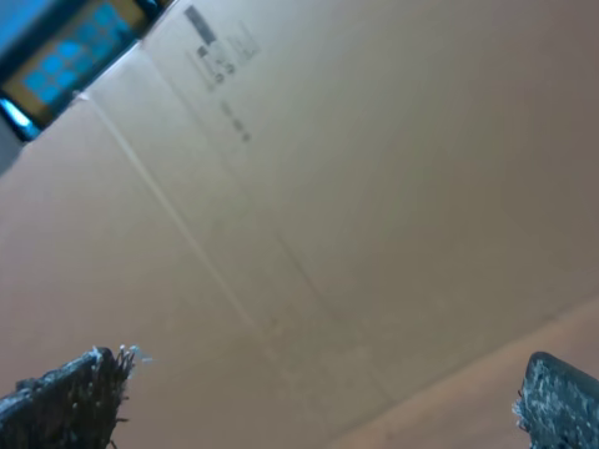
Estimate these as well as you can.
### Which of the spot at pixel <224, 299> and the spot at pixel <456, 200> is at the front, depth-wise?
The spot at pixel <456, 200>.

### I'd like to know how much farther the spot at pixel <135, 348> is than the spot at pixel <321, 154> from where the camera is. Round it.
5 inches.

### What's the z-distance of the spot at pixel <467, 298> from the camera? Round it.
25 inches.

